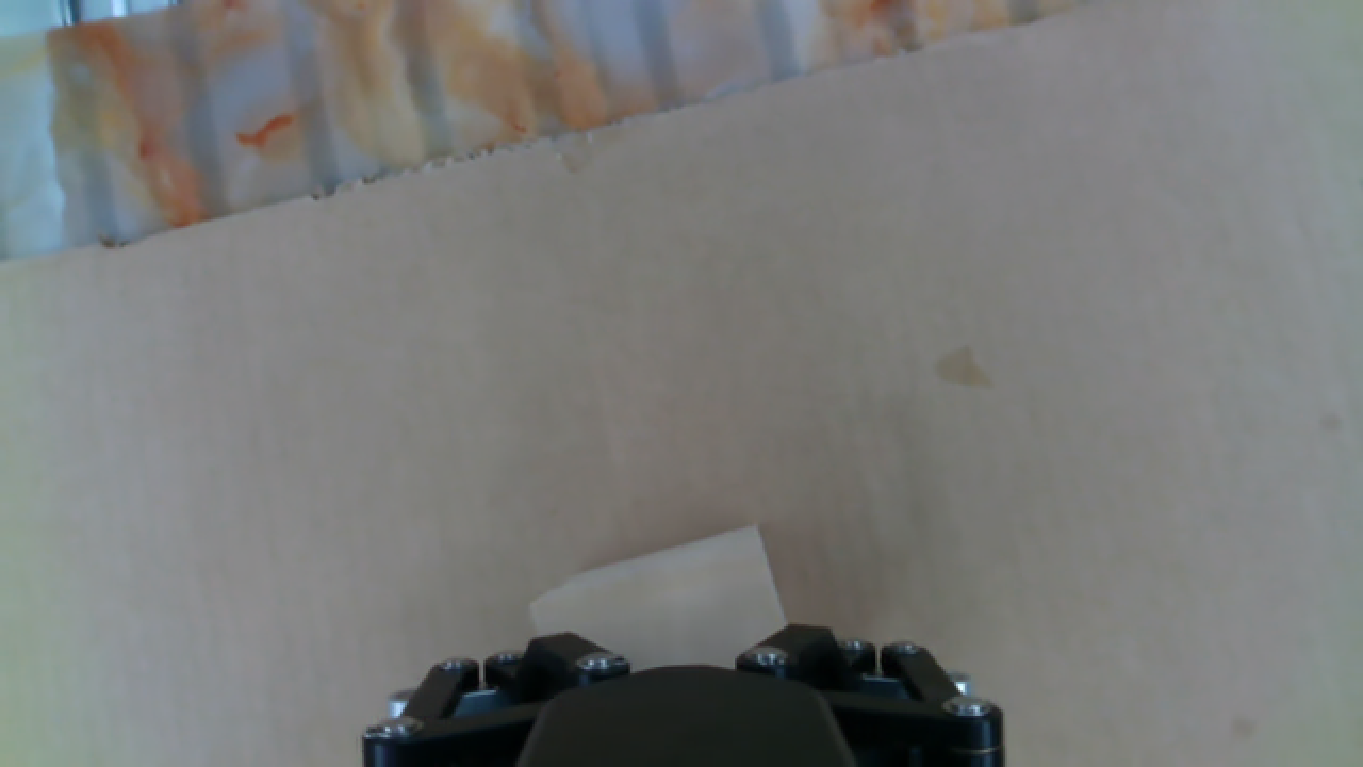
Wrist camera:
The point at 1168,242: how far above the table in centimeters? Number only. 0.0
